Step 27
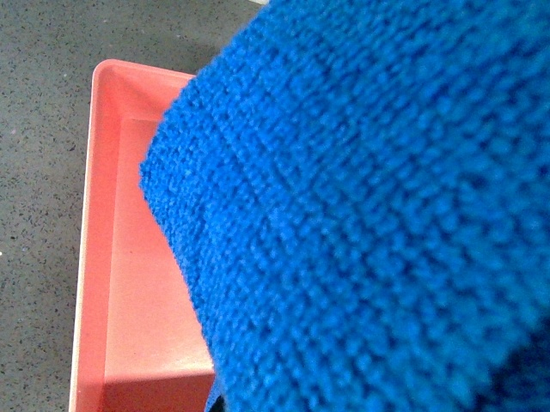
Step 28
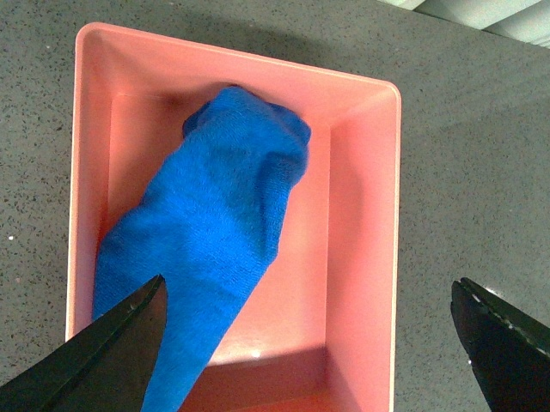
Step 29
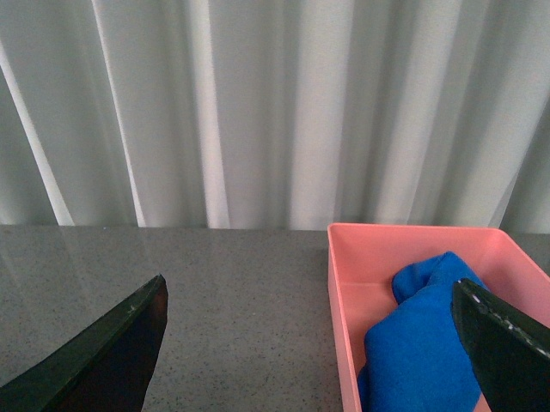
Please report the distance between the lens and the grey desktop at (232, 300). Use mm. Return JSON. {"result_mm": 506}
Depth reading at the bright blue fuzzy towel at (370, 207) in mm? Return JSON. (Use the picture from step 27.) {"result_mm": 53}
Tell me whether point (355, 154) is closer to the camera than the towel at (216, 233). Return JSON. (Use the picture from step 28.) {"result": false}
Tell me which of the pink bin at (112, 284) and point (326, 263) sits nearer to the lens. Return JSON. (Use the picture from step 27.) {"result": "point (326, 263)"}
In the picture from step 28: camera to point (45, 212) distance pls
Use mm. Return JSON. {"result_mm": 288}
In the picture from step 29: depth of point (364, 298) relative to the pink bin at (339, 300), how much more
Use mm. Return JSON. {"result_mm": 146}
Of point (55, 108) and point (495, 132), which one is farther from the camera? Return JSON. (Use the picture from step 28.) {"result": "point (495, 132)"}
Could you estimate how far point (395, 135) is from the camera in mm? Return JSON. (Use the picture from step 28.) {"result_mm": 297}
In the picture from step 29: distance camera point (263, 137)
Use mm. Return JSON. {"result_mm": 604}
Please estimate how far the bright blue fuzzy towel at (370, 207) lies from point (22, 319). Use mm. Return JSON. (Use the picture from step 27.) {"result_mm": 353}
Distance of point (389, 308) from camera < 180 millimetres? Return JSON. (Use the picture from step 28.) {"result": false}
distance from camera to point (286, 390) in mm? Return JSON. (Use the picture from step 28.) {"result_mm": 356}
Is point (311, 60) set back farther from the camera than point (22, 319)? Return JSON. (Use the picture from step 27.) {"result": false}
